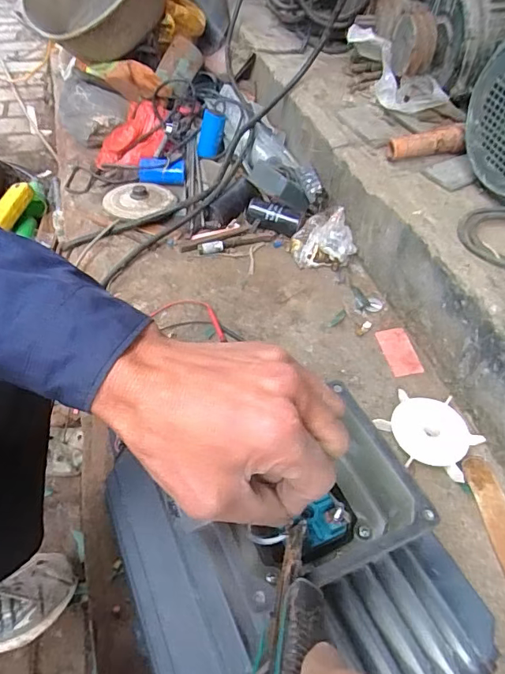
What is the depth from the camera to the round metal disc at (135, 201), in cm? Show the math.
Edge pixels: (103, 209), (172, 192)
True size across the line of sight: about 14.3 cm
Size in pixels = sqrt((172 - 103)^2 + (209 - 192)^2) = 71 px
Focal length: about 470 px
Distance = focal length * true size / size in pixels = 470 * 14.3 / 71 = 94.7 cm
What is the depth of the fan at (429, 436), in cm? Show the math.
Edge pixels: (397, 396), (464, 476)
True size across the line of sight: about 13.8 cm
Size in pixels = sqrt((464 - 397)^2 + (476 - 396)^2) = 104 px
Distance = focal length * true size / size in pixels = 470 * 13.8 / 104 = 62.4 cm
